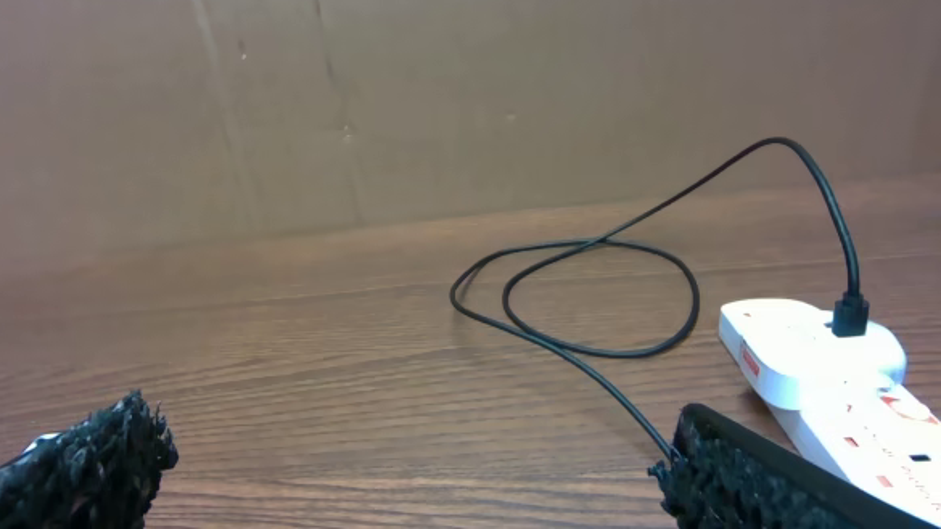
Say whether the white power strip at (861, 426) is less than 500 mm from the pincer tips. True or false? True.
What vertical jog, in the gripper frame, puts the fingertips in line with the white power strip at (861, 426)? 125 mm down.
